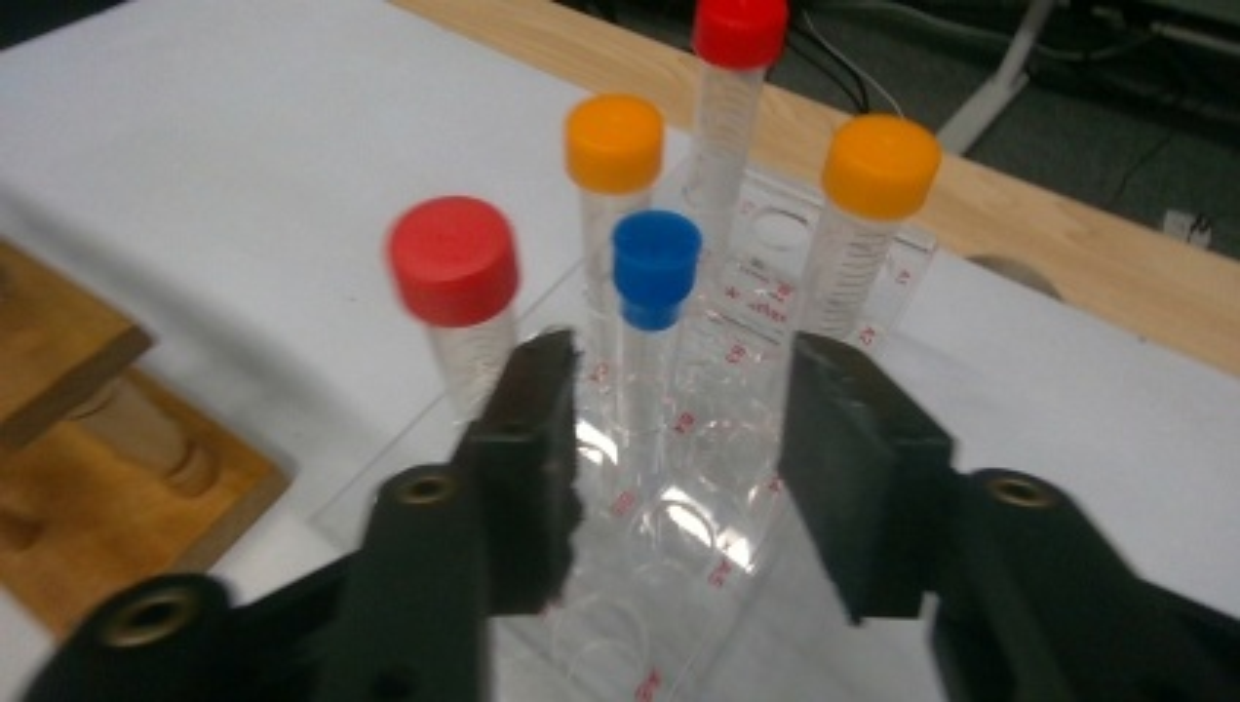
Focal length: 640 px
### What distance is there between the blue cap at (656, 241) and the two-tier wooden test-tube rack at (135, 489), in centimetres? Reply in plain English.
The distance of the blue cap at (656, 241) from the two-tier wooden test-tube rack at (135, 489) is about 19 cm.

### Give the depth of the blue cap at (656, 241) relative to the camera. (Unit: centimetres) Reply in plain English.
The depth of the blue cap at (656, 241) is 11 cm.

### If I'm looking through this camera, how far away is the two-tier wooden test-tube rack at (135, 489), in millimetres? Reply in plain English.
Relative to the camera, the two-tier wooden test-tube rack at (135, 489) sits at a depth of 196 mm.

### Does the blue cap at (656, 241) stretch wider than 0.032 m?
No.

